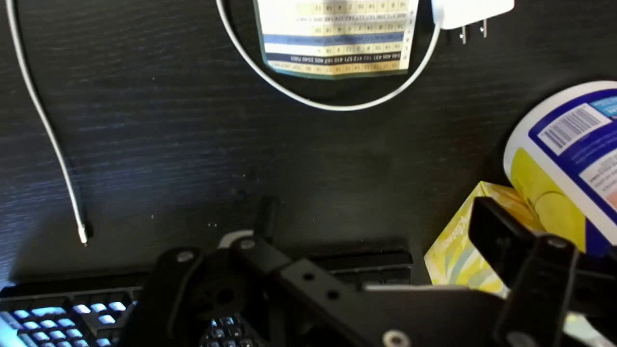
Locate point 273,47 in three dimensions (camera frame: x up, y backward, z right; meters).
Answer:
(0.085, -0.238, -0.025)

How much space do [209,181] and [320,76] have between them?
136 mm

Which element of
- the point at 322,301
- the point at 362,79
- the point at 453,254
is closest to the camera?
the point at 322,301

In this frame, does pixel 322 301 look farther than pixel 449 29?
No

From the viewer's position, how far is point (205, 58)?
0.245m

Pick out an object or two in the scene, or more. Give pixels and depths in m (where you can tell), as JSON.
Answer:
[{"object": "charger", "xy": [475, 11]}, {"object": "tissue box", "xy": [462, 251], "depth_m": 0.325}]

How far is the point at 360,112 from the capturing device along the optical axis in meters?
0.274

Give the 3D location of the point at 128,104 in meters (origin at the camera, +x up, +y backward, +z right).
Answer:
(0.052, -0.265, -0.136)

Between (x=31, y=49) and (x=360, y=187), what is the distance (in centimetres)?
26.5

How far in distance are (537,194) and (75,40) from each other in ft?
1.110

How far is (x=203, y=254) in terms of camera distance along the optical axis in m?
0.112

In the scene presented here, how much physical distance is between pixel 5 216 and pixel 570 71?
0.492 meters

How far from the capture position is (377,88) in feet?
0.863

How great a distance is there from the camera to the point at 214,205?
1.077 feet

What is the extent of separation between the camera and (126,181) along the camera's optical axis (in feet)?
1.013

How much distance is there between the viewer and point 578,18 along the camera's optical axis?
0.237 m

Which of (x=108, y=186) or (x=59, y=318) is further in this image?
(x=59, y=318)

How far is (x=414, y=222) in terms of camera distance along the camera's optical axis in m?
0.350
